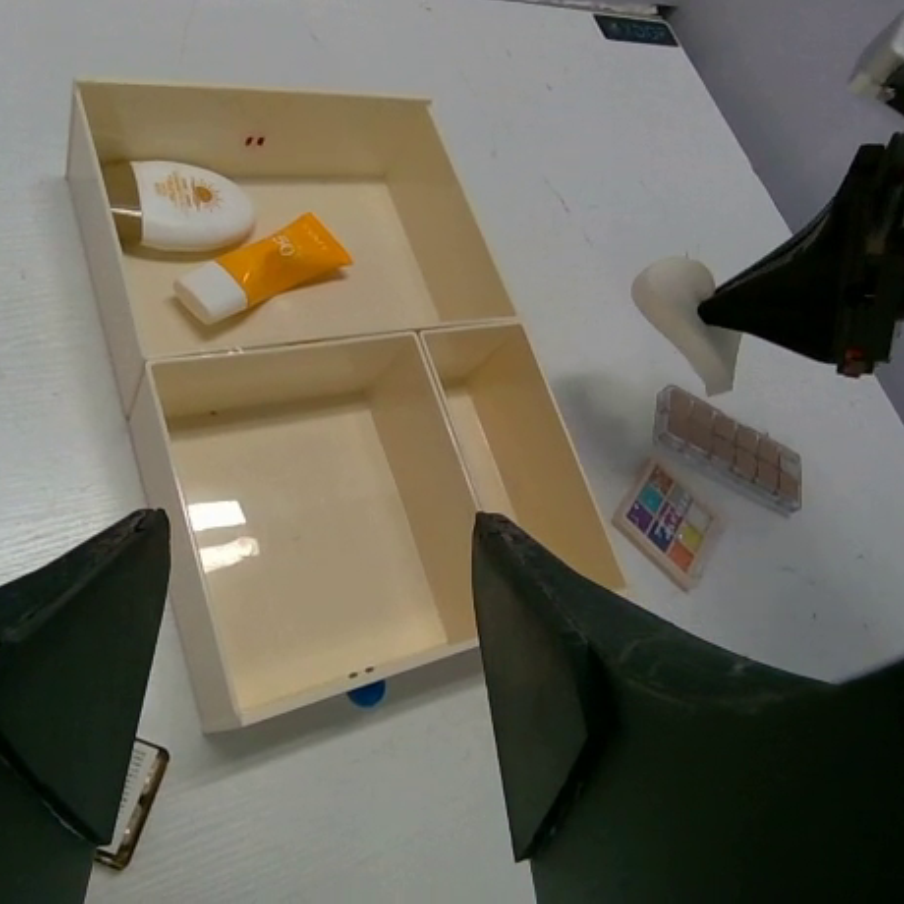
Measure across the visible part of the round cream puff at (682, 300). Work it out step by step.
True span ≈ 7.6 cm
Edges: (652, 264), (735, 364)
Apparent span = sqrt((735 - 652)^2 + (364 - 264)^2) = 130 px
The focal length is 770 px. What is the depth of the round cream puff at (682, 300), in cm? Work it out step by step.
Distance from the camera = focal length * true span / apparent span = 770 * 7.6 / 130 = 45.0 cm
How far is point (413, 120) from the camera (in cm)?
50.8
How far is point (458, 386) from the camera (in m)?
0.50
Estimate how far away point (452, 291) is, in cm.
50.5
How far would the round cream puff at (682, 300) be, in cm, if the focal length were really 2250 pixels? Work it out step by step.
Distance from the camera = focal length * true span / apparent span = 2250 * 7.6 / 130 = 131.5 cm
